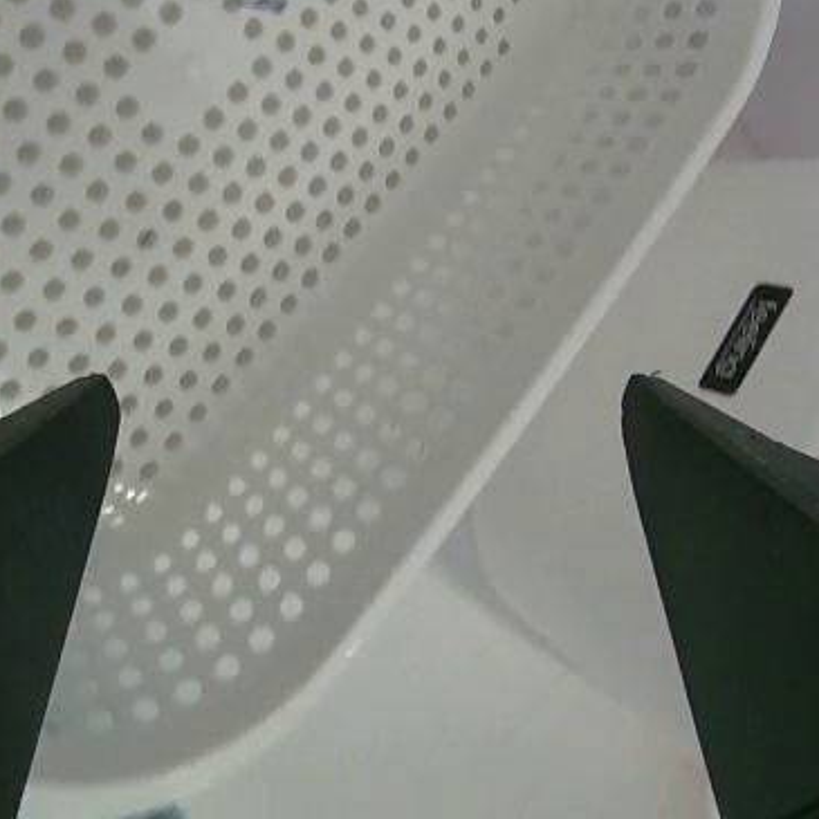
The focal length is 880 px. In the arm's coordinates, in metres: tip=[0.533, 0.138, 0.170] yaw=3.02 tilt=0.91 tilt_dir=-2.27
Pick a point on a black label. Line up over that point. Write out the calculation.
Black label: pixel (743, 335)
Spot straight below the gripper: (96, 286)
Error right in the image ≈ 0.194 m
Error up in the image ≈ -0.024 m
Image right, in the arm's axes = (cos(yaw), sin(yaw)) = (cos(3.02), sin(3.02)) = (-0.993, 0.121)
Image up, in the arm's axes = (-sin(yaw), cos(yaw)) = (-0.121, -0.993)
Move = error right × image right + error up × image up = 0.194 × (-0.993, 0.121) + (-0.024) × (-0.121, -0.993) = (-0.190, 0.047) m
Target = tip + move = (0.533, 0.138) + (-0.190, 0.047) = (0.343, 0.185) m
Distance to move = √((-0.190)² + 0.047²) = 0.196 m
Lined up before the move (within 0.02 m)? 0.196 ≥ 0.02, so no
